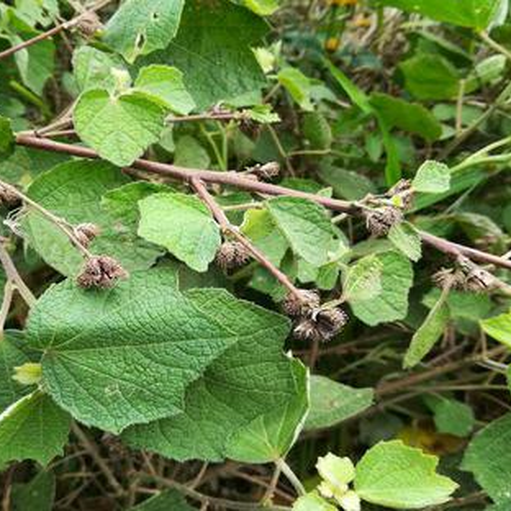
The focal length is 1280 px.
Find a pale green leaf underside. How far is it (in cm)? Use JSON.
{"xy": [25, 431], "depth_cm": 28.3}
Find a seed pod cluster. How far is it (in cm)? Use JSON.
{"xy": [313, 316], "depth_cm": 27.2}
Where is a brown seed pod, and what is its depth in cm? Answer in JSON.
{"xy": [321, 325], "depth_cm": 27.4}
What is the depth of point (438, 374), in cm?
40.7
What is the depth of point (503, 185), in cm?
43.5
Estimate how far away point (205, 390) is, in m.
0.296
